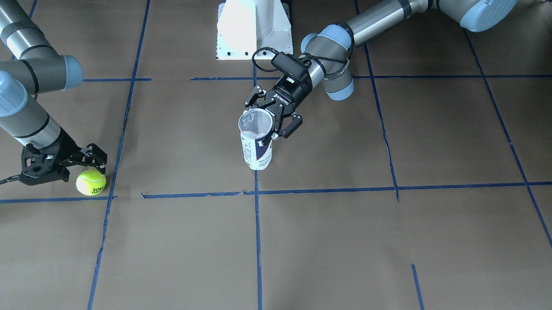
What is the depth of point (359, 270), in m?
0.76
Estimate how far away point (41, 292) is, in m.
0.71
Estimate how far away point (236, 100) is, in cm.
95.9
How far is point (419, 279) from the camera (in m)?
0.76
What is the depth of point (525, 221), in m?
0.84
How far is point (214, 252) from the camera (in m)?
0.77
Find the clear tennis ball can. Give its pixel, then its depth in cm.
(255, 124), 73.9 cm
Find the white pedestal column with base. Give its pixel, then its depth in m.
(245, 27), 1.004 m
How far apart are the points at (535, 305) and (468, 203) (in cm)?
28.2
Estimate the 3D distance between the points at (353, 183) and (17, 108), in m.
0.77
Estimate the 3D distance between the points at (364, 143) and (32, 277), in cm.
94.6
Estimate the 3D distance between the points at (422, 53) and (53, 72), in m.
1.11
